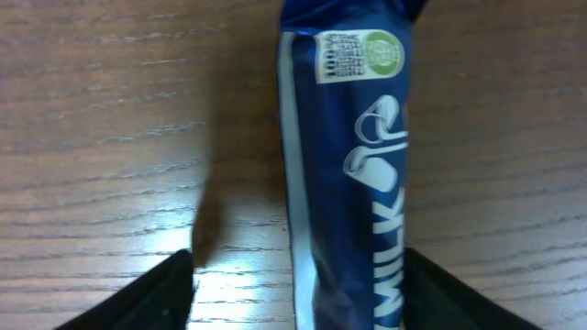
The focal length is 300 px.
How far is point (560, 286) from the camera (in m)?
0.11
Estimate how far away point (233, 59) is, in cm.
8.8
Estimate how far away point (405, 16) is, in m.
0.08
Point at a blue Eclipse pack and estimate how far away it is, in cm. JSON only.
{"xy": [343, 62], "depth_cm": 6.6}
